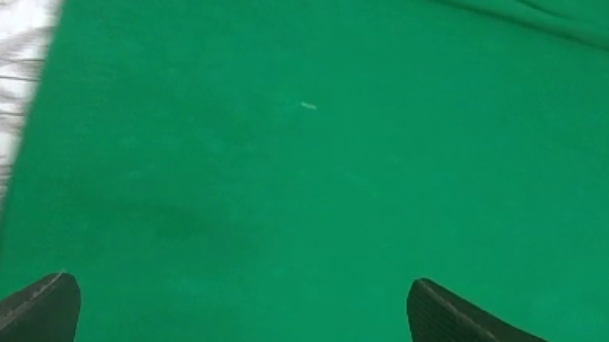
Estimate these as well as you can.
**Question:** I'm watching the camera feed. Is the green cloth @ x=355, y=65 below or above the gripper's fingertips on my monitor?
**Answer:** above

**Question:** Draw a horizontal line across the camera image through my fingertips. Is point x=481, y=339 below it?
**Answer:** yep

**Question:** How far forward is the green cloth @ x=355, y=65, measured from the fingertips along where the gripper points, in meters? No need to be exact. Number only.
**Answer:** 0.10

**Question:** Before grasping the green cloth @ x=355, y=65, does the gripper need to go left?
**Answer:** nope

